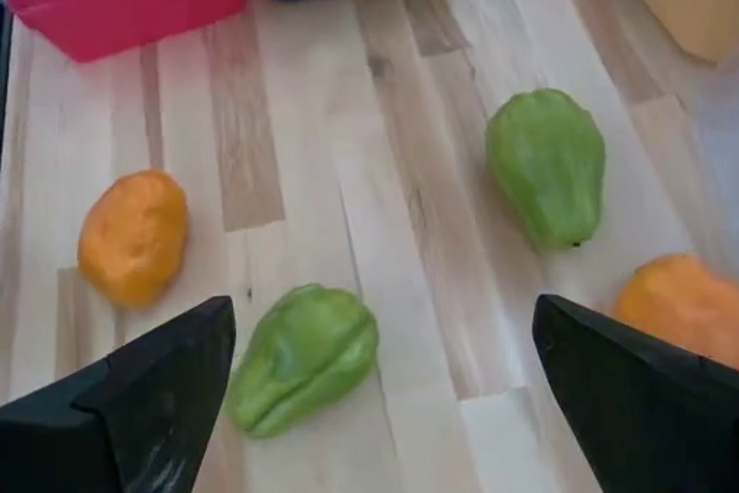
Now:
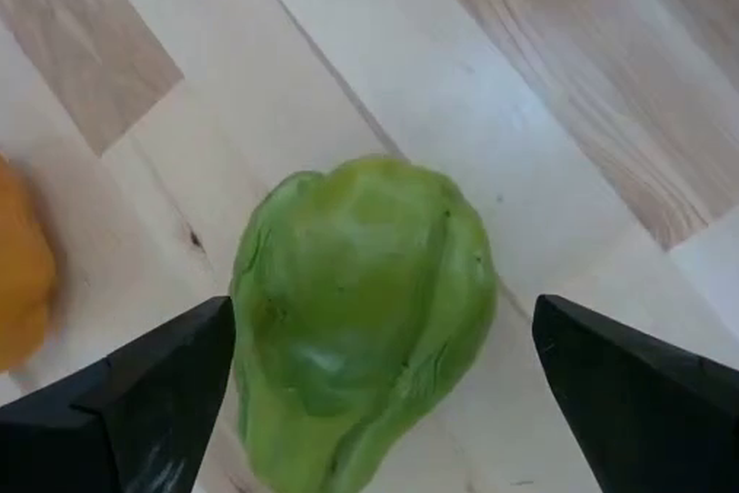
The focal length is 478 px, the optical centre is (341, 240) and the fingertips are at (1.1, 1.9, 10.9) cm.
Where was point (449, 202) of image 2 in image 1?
[366, 323]
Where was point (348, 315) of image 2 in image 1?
[308, 343]
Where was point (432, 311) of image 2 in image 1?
[340, 358]
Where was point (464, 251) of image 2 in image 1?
[364, 342]
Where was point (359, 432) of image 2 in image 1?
[288, 396]
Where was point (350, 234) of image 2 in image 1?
[324, 315]
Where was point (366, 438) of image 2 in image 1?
[290, 402]
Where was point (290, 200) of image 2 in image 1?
[306, 293]
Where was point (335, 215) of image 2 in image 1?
[322, 305]
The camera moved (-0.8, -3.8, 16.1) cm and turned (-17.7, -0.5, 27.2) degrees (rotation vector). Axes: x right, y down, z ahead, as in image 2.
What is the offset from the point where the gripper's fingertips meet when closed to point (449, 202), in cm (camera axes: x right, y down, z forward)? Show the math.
Same point in image 1: (366, 323)
Lens distortion: small
Without the rotation = (366, 323) rotated by (17.7, 0.5, -27.2) degrees = (371, 158)
Disparity in x = 371 - 449 = -78 px
Pixels from centre = 371 - 341 = 30 px
Depth = (focal length × move right - pixels from centre × move ahead) / disparity = (478 × (-0.8) - 30 × 16.1) / (-78) = (-382.4 - 483) / (-78) = -865.4 / (-78) = 11.1 cm
Right of the camera = (x - centre x) × depth / focal length = (449 - 341) × 11.1 / 478 = 2.5 cm
Down from the camera = (y - centre y) × depth / focal length = (202 - 240) × 11.1 / 478 = -0.9 cm
From the fingertips = (right, down, depth) - fingertips = (2.5, -0.9, 11.1) - (1.1, 1.9, 10.9) = (1.4, -2.8, 0.2) cm
Between the fingers? no
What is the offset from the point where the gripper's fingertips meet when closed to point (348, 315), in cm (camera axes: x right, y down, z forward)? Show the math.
Same point in image 1: (308, 343)
Lens distortion: small
Without the rotation = (308, 343) rotated by (17.7, 0.5, -27.2) degrees = (328, 202)
Disparity in y = 202 - 315 = -113 px
Pixels from centre = 202 - 240 = -38 px
Depth = (focal length × move down - pixels from centre × move ahead) / disparity = (478 × (-3.8) - (-38) × 16.1) / (-113) = (-1816.4 - (-611.8)) / (-113) = -1204.6 / (-113) = 10.7 cm
Right of the camera = (x - centre x) × depth / focal length = (348 - 341) × 10.7 / 478 = 0.2 cm
Down from the camera = (y - centre y) × depth / focal length = (315 - 240) × 10.7 / 478 = 1.7 cm
From the fingertips = (right, down, depth) - fingertips = (0.2, 1.7, 10.7) - (1.1, 1.9, 10.9) = (-0.9, -0.2, -0.2) cm
Between the fingers? yes
